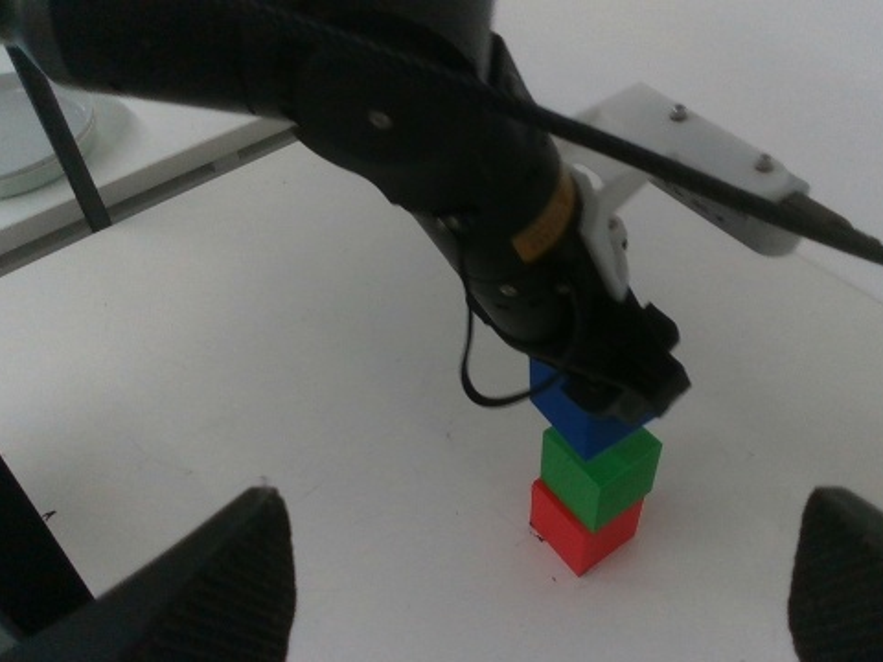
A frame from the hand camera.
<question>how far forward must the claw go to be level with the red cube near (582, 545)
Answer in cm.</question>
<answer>32.9 centimeters</answer>
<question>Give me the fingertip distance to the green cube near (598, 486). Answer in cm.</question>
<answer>34.5 centimeters</answer>
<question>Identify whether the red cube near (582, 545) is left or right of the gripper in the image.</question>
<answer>Right</answer>
